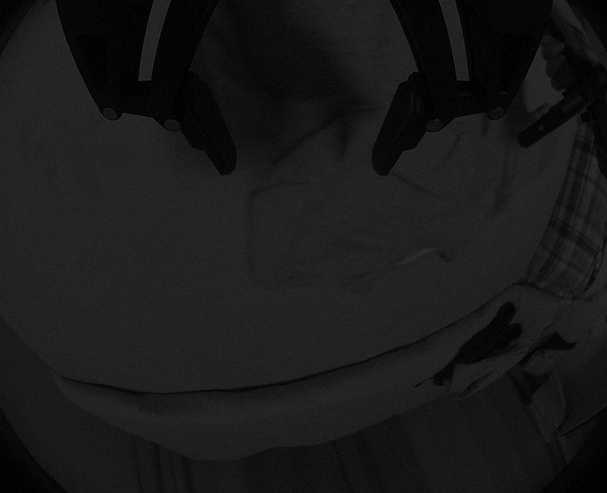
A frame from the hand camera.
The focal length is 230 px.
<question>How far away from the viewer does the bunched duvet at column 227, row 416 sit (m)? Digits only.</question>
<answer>0.346</answer>
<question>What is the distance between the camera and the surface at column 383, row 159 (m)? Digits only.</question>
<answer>0.098</answer>
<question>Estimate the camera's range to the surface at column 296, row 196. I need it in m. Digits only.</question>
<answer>0.187</answer>
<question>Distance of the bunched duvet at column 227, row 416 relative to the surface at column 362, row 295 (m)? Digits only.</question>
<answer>0.370</answer>
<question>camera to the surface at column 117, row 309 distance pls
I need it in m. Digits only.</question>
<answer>0.217</answer>
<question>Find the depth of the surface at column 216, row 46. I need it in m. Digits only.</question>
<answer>0.116</answer>
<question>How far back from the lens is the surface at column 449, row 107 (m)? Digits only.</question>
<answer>0.060</answer>
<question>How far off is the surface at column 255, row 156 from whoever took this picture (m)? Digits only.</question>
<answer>0.166</answer>
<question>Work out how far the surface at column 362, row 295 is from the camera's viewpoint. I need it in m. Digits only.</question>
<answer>0.313</answer>
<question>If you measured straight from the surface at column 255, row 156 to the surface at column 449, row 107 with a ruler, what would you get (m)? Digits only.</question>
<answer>0.137</answer>
